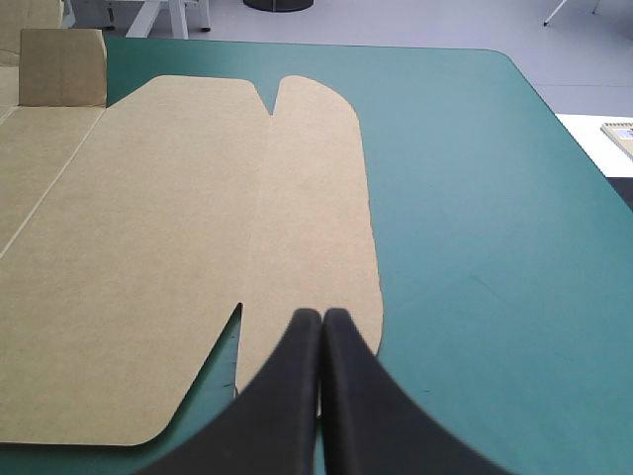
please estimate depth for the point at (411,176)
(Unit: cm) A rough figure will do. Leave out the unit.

48

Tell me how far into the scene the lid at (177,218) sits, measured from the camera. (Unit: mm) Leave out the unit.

411

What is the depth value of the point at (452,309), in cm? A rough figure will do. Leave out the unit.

35

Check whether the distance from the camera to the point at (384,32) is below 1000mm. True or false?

False.

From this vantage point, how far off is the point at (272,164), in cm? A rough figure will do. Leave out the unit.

48

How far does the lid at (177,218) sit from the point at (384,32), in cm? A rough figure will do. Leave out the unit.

260

